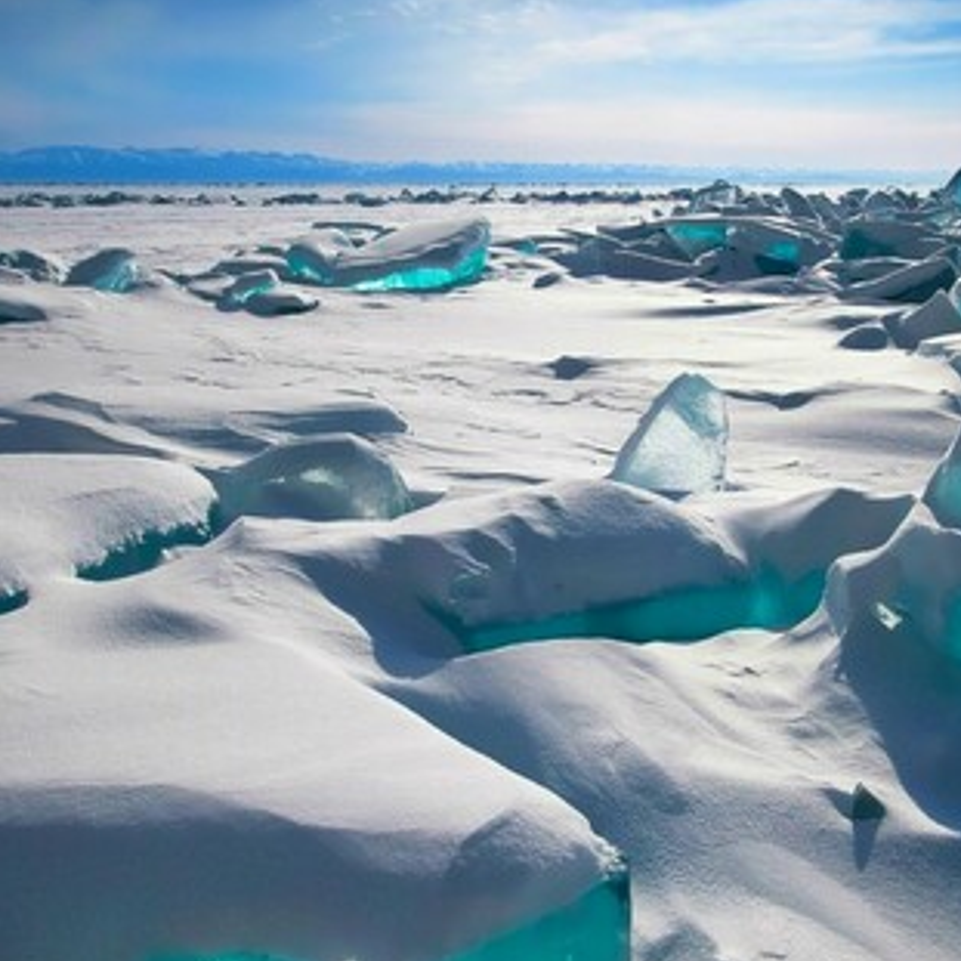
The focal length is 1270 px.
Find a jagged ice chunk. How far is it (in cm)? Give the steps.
Pixel: (678, 440)
Edges: (644, 486), (718, 387)
Apparent size = sqrt((718 - 644)^2 + (486 - 387)^2) = 124 px
Physical size: about 35.8 cm
Depth = focal length * physical size / apparent size = 1270 * 35.8 / 124 = 366.7 cm
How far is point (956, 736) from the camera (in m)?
2.452
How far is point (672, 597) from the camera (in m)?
2.867
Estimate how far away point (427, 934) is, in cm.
163.3
